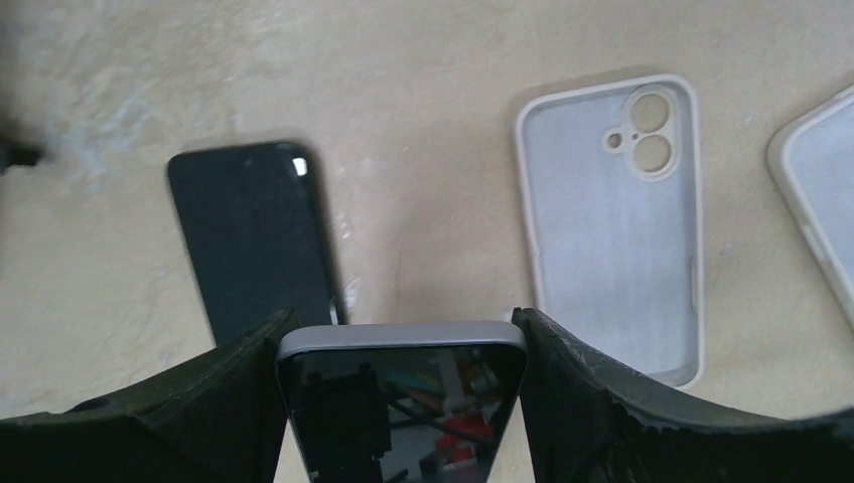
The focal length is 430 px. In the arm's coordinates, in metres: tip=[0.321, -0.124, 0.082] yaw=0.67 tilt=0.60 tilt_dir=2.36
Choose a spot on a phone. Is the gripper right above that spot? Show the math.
Phone: at (401, 389)
Spot straight below the gripper: (410, 318)
Error right in the picture ~ 0.002 m
Error up in the picture ~ -0.005 m
Picture right, in the arm's axes = (cos(yaw), sin(yaw)) = (cos(0.67), sin(0.67)) = (0.784, 0.621)
Picture up, in the arm's axes = (-sin(yaw), cos(yaw)) = (-0.621, 0.784)
Move = error right * picture right + error up * picture up = 0.002 * (0.784, 0.621) + (-0.005) * (-0.621, 0.784) = (0.005, -0.003) m
Goal = tip + move = (0.321, -0.124) + (0.005, -0.003) = (0.326, -0.127) m
Distance to move = sqrt(0.005**2 + (-0.003)**2) = 0.006 m
Lined up (within 0.02 m)? 0.006 < 0.02, so yes
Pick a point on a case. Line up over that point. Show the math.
Case: at (612, 206)
Spot straight below the gripper: (410, 318)
Error right in the picture ~ 0.085 m
Error up in the picture ~ 0.030 m
Picture right, in the arm's axes = (cos(yaw), sin(yaw)) = (cos(0.67), sin(0.67)) = (0.784, 0.621)
Picture up, in the arm's axes = (-sin(yaw), cos(yaw)) = (-0.621, 0.784)
Move = error right * picture right + error up * picture up = 0.085 * (0.784, 0.621) + 0.030 * (-0.621, 0.784) = (0.048, 0.076) m
Goal = tip + move = (0.321, -0.124) + (0.048, 0.076) = (0.369, -0.048) m
Distance to move = sqrt(0.048**2 + 0.076**2) = 0.090 m
Lined up before moving (within 0.02 m)? 0.090 >= 0.02, so no
